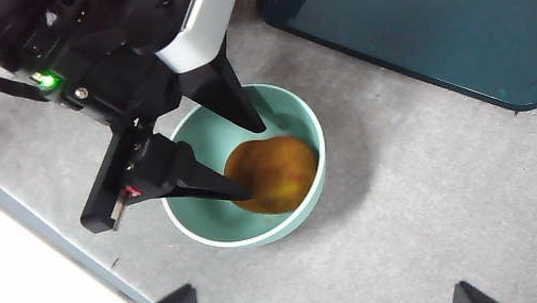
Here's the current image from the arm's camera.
Suppose a robot drags the plate seen at (444, 9) a little to the right. Relative to the image, is that away from the centre or toward the centre? Answer: away from the centre
Does dragging the plate seen at (444, 9) rightward take it away from the middle of the image? Answer: yes
